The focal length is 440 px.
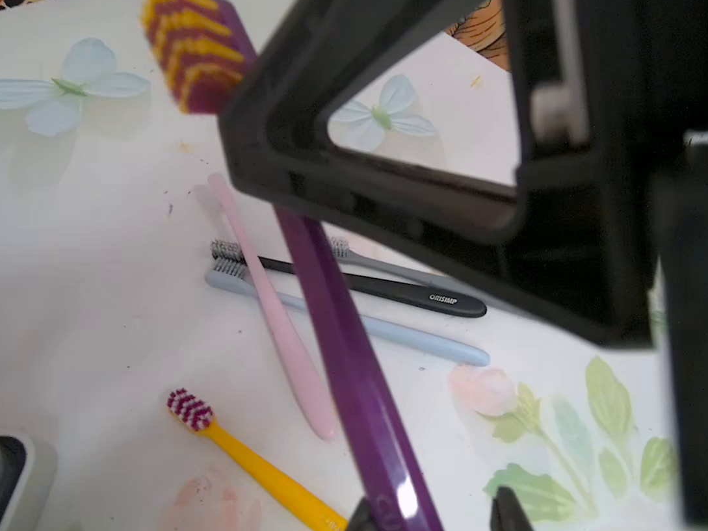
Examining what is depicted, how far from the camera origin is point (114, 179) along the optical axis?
34.7 centimetres

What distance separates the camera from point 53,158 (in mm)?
355

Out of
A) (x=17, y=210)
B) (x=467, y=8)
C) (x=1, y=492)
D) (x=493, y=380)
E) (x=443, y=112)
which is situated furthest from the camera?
(x=443, y=112)

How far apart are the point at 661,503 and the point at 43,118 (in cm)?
48.9

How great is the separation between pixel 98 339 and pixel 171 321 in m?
0.04

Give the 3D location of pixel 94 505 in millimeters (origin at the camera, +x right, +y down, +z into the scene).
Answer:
(-117, 106, 233)

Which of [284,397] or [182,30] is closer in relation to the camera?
[182,30]

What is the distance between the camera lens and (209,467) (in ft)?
0.79

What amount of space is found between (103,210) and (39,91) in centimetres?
12.9

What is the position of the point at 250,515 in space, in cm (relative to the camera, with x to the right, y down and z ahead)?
(-4.8, 11.6, 22.9)

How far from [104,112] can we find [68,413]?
0.23 metres

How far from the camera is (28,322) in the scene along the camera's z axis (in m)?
0.28

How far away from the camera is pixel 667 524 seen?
0.22m

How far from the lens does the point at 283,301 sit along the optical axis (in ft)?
0.97

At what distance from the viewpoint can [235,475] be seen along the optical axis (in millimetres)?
240

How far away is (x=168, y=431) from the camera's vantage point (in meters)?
0.25

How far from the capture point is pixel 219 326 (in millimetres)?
286

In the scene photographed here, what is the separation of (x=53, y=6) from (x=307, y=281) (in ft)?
1.61

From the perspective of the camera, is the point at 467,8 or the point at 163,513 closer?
the point at 467,8

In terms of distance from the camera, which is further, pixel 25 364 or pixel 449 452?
pixel 25 364

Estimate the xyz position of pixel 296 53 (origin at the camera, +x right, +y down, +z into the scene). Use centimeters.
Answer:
(-0.8, -3.2, 7.3)

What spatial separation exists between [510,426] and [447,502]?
57 millimetres

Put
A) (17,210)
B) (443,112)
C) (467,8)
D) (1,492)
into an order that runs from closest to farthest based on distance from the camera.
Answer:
(467,8), (1,492), (17,210), (443,112)
